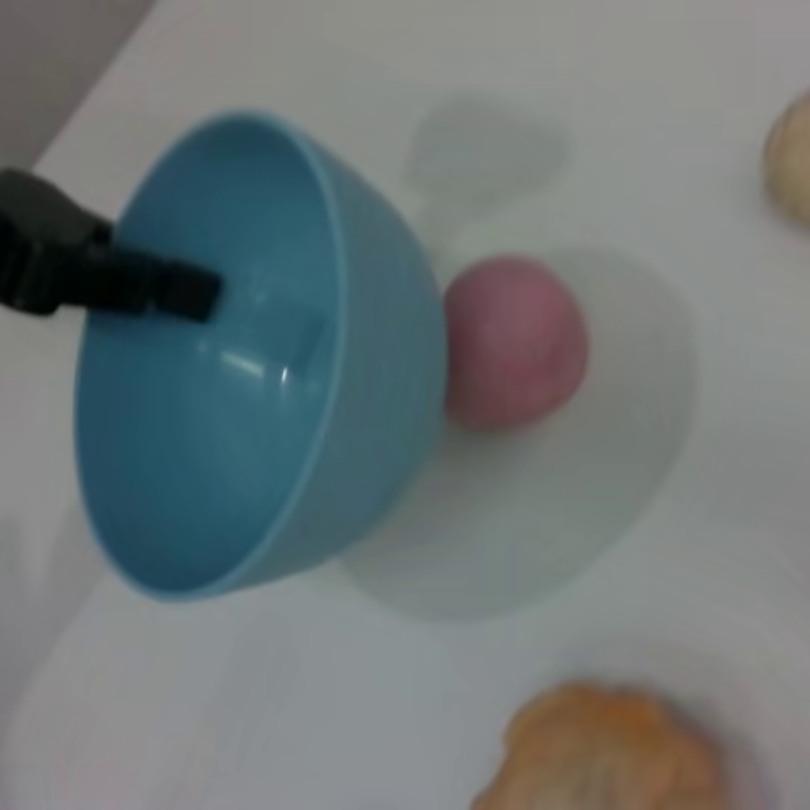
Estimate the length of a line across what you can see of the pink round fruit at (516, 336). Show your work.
Real span: about 6.0 cm
Edges: (515, 256), (518, 427)
Apparent span = sqrt((518 - 515)^2 + (427 - 256)^2) = 171 px
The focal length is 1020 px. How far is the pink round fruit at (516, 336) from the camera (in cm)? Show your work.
Depth = focal length * real span / apparent span = 1020 * 6.0 / 171 = 35.8 cm
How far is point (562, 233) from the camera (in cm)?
41.5
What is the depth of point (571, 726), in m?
0.269
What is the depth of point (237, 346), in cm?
38.9
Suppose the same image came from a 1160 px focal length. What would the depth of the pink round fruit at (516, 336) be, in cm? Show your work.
Depth = focal length * real span / apparent span = 1160 * 6.0 / 171 = 40.7 cm
